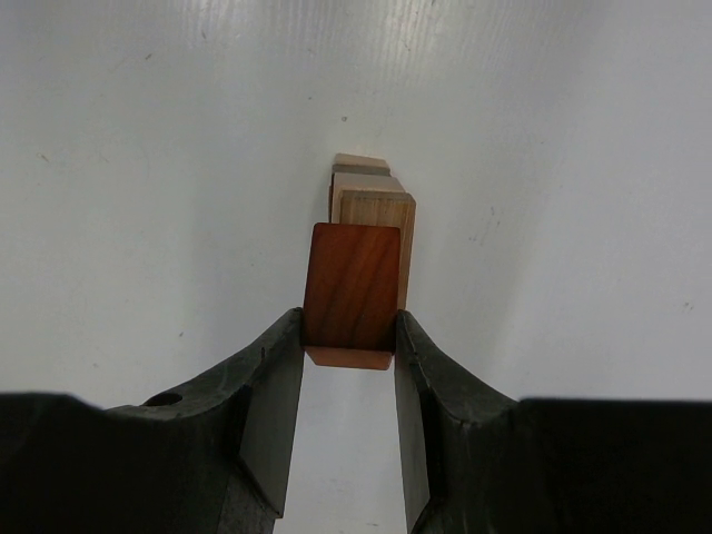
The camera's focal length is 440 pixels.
Question: Estimate how far from the lens pixel (672, 386) is. [inches] Roughly is fine.
Answer: 14 inches

Question: Could you estimate how far pixel (78, 95) is from the camera (inches)? Roughly is fine.
Answer: 10 inches

Question: Say the depth of pixel (68, 119). [inches] Roughly is fine.
Answer: 10 inches

Question: Distance, pixel (209, 130) to pixel (78, 95) (inches)? Roughly is fine.
Answer: 3 inches

Question: How far is pixel (545, 180) from where the picture was taken (inches)? Roughly is fine.
Answer: 11 inches

Question: How far away from the viewer does pixel (81, 57) sit (inches)? Roughly is fine.
Answer: 9 inches

